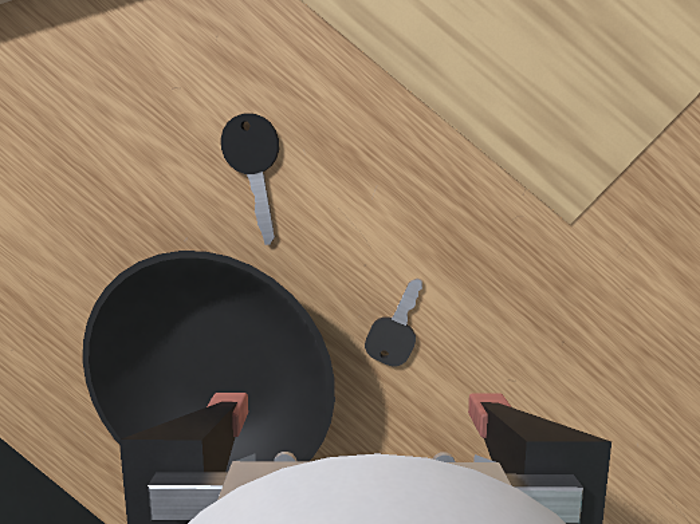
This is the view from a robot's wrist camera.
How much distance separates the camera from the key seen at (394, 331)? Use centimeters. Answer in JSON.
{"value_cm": 22.8}
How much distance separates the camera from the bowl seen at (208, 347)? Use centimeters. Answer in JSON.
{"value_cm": 24.2}
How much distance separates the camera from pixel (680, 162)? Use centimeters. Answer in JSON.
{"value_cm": 19.9}
